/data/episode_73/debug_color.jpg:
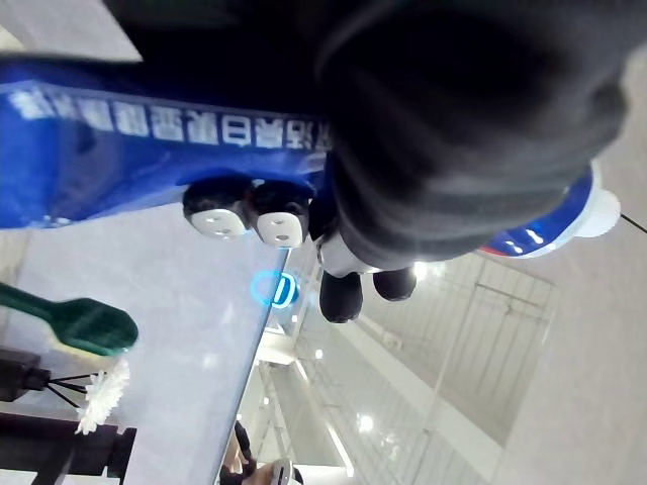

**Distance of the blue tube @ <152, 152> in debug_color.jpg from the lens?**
Approx. 2.8 inches

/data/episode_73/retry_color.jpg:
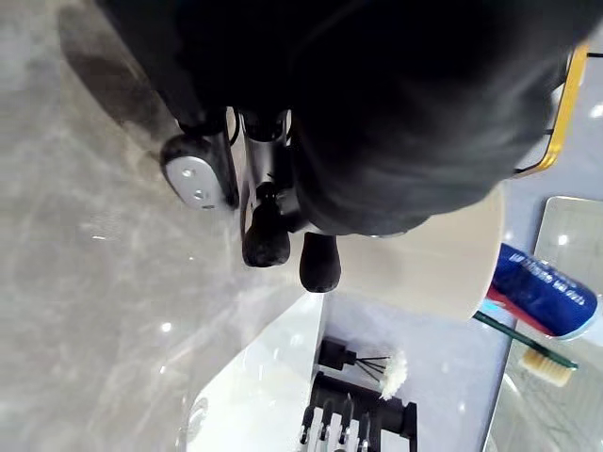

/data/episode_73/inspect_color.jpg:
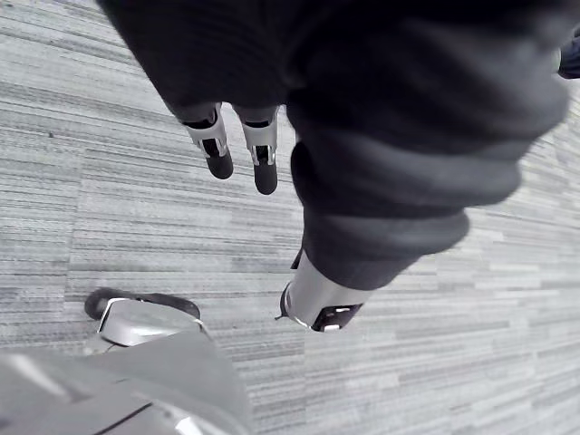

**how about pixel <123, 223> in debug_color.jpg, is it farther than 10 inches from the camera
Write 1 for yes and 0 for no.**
1

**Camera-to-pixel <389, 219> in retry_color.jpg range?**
Approx. 2.6 inches

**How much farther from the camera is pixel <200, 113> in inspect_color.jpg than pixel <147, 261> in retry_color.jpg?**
1.4 inches

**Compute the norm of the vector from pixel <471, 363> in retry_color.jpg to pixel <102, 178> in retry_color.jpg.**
Approx. 21.4 inches

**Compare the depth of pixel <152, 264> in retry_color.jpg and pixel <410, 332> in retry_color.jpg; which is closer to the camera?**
Pixel <152, 264> in retry_color.jpg

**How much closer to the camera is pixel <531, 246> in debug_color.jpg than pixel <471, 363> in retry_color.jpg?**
12.4 inches

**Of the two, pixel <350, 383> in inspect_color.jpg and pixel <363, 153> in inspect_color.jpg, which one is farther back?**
Pixel <350, 383> in inspect_color.jpg

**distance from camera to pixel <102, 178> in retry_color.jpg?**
Approx. 2.4 inches

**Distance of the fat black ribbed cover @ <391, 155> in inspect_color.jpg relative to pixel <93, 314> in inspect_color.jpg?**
Approx. 24.6 inches

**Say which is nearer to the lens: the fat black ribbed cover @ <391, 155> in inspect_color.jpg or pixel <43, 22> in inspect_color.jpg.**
The fat black ribbed cover @ <391, 155> in inspect_color.jpg

